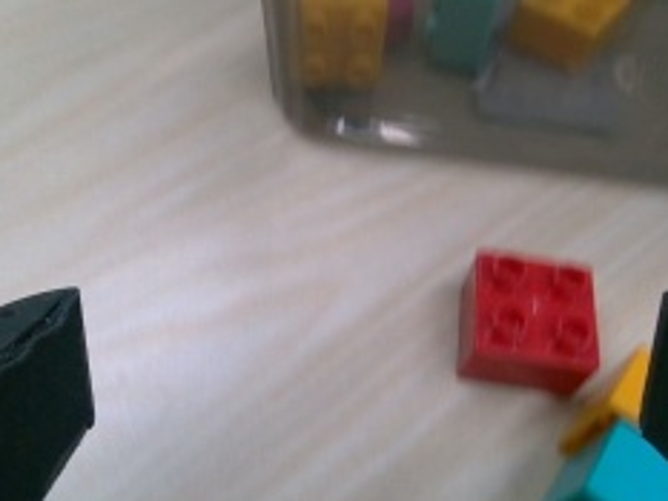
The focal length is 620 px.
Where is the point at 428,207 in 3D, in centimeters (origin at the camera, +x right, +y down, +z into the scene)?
(3.1, -1.4, 20.8)

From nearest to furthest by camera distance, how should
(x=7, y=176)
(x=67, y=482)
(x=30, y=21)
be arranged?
1. (x=67, y=482)
2. (x=7, y=176)
3. (x=30, y=21)

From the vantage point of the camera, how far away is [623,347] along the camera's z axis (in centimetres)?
18.2

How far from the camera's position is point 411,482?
15.5 centimetres

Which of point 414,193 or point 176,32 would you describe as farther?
point 176,32

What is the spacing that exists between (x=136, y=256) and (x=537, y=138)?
0.435 ft

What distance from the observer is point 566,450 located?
159 mm

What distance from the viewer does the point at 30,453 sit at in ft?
0.241

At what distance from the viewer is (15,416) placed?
7.1 centimetres

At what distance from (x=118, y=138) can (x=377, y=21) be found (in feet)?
0.328

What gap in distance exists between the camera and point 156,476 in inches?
5.96

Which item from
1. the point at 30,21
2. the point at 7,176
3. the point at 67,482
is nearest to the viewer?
the point at 67,482

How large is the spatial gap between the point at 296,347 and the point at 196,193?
65mm

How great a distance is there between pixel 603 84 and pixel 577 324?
0.231ft

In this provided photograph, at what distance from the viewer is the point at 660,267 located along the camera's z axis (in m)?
0.200

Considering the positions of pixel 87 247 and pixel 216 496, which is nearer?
pixel 216 496

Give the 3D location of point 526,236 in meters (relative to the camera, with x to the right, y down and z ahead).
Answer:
(0.061, -0.004, 0.203)

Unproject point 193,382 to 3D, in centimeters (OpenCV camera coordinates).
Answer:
(-3.8, 3.6, 16.7)

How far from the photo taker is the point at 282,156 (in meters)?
0.217

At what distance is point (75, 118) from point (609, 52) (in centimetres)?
17.3

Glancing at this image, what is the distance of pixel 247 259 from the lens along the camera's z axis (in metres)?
0.191

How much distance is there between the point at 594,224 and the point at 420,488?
0.108 metres

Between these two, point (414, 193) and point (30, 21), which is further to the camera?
point (30, 21)
